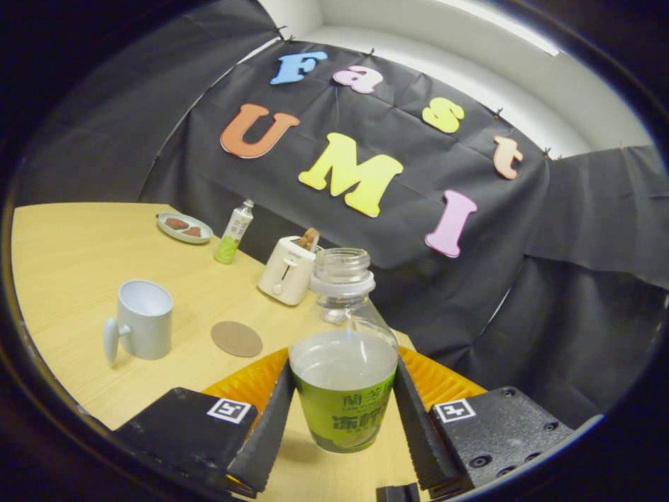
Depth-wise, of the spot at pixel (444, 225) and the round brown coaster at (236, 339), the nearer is the round brown coaster at (236, 339).
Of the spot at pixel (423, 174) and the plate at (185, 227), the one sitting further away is the spot at pixel (423, 174).
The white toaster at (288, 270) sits 53.8 cm from the camera.
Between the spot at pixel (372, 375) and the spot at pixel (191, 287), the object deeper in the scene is the spot at pixel (191, 287).
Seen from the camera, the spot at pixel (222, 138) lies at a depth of 77.3 cm.
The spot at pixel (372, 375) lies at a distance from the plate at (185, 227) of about 78.4 cm.
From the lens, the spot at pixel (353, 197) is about 82.1 cm away.
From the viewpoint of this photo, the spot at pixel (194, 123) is 75.1 cm away.
